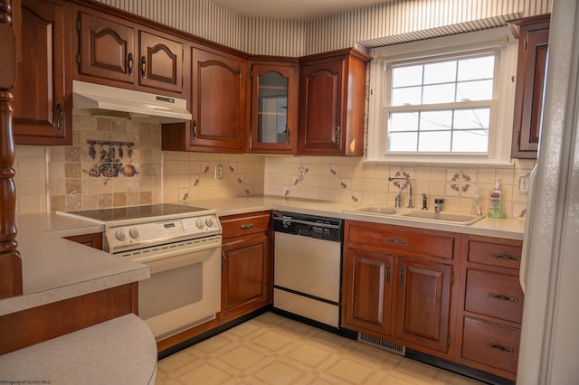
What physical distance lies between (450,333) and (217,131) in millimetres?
2150

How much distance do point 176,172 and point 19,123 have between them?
48.5 inches

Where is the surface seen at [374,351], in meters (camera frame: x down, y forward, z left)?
(1.09, 2.64, -0.59)

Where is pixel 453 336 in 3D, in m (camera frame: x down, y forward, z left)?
(0.88, 2.34, -1.00)

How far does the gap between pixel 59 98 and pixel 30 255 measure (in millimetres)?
1121

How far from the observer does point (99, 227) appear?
2.09 meters

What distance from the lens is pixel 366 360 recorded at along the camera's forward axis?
252cm

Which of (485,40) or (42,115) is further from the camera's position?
(485,40)

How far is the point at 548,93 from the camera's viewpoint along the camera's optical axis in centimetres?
79

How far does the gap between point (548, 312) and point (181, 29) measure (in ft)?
9.73

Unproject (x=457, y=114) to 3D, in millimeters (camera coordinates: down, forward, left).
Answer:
(-594, 2926, -1275)

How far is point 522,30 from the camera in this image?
7.51ft

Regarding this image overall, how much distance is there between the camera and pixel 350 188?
11.1 ft

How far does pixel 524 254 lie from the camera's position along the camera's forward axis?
0.92 metres

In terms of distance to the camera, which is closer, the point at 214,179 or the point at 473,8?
the point at 473,8

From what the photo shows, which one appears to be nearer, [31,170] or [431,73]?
[31,170]

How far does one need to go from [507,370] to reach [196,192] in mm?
2513

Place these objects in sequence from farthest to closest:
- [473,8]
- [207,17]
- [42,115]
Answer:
[207,17] → [473,8] → [42,115]

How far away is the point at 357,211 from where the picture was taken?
2.83 m

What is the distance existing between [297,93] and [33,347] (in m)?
2.73

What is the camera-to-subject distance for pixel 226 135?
310 centimetres

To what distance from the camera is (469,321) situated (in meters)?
2.29

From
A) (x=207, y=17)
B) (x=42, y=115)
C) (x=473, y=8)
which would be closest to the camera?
(x=42, y=115)
